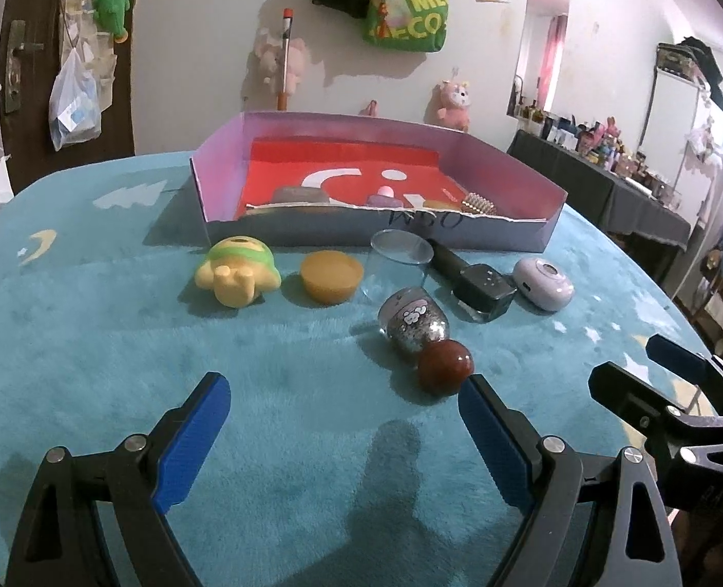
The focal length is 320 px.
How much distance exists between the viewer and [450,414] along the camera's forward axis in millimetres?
138

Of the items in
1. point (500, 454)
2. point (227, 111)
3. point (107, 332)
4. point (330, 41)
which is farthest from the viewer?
point (227, 111)

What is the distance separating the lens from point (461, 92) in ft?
3.682

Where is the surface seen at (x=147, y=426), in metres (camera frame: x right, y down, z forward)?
(-0.091, 0.058, 0.105)

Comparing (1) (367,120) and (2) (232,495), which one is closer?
(2) (232,495)

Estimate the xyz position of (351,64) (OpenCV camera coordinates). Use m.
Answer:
(-0.026, -0.934, 1.052)

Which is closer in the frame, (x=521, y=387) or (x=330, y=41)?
(x=521, y=387)

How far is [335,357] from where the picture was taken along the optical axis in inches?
6.11

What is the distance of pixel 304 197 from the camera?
24.2 centimetres

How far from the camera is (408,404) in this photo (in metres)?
0.140

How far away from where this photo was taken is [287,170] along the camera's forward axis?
0.348 m

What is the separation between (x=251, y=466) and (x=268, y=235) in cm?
15.1

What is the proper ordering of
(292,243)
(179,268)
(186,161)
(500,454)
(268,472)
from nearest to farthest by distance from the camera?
(500,454)
(268,472)
(179,268)
(292,243)
(186,161)

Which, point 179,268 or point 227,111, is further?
point 227,111

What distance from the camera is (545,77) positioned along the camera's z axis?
1164 millimetres

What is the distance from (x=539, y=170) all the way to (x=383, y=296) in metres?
1.448

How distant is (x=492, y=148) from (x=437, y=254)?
0.759ft

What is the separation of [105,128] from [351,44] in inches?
40.19

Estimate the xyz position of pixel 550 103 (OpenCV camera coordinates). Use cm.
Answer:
(103.1, -100.5, 125.1)

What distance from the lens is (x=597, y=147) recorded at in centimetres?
125.8

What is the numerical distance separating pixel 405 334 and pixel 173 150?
1438 mm

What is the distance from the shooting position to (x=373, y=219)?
212 millimetres

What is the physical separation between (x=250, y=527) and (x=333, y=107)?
1382 mm
